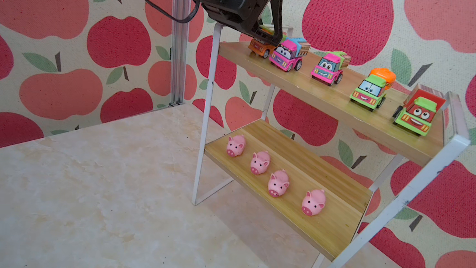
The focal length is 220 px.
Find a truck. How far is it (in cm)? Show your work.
Position in the image: (289, 52)
Opposite edges: (280, 68), (301, 37)
Span in the image = sqrt((301 - 280)^2 + (68 - 37)^2) = 37 px
True span: about 4.8 cm
Depth = focal length * true span / span in the image = 220 * 4.8 / 37 = 28.5 cm
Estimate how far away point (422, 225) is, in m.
0.488
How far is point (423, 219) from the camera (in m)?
0.483
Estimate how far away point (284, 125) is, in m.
0.630
